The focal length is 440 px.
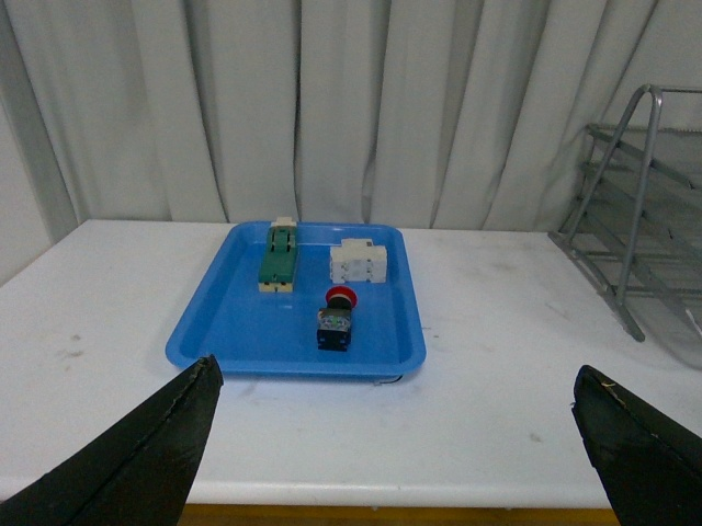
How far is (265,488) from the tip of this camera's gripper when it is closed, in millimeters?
297

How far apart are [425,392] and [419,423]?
3.9 cm

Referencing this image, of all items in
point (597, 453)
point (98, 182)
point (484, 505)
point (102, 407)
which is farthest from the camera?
point (98, 182)

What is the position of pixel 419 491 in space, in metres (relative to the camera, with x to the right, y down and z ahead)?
(0.055, 0.177, 0.347)

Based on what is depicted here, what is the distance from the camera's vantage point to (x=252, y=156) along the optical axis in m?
0.663

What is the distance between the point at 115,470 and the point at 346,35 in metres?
0.603

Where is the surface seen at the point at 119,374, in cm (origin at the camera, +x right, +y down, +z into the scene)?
(-23.8, 10.7, 44.6)

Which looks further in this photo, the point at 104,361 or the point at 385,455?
the point at 104,361

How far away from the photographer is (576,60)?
1.900ft

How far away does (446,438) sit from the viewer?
38.7 cm

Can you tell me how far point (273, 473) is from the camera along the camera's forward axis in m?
0.353

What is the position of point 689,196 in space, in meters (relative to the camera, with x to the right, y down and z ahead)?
(0.404, -0.087, 0.517)

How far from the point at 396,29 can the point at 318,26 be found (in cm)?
10.0

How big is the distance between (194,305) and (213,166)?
0.280 metres

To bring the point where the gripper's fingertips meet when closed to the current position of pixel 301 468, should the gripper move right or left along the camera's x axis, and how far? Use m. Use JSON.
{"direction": "left", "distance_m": 0.050}

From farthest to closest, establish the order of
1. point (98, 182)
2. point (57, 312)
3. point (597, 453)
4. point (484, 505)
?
1. point (98, 182)
2. point (57, 312)
3. point (484, 505)
4. point (597, 453)

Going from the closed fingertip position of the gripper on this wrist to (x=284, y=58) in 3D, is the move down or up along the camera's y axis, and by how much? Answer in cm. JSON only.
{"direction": "up", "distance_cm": 30.5}

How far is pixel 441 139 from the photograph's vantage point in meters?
0.661

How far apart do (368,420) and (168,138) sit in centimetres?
49.8

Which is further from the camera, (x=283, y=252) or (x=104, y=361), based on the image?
(x=283, y=252)

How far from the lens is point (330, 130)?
2.098 feet

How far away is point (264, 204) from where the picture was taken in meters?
0.713

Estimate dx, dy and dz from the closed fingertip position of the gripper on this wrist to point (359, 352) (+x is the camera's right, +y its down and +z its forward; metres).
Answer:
(0.001, 0.069, 0.379)

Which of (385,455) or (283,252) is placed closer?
(385,455)

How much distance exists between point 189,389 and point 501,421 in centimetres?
38.3

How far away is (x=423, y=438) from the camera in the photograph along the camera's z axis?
1.267ft

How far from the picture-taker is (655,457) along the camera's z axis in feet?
0.249
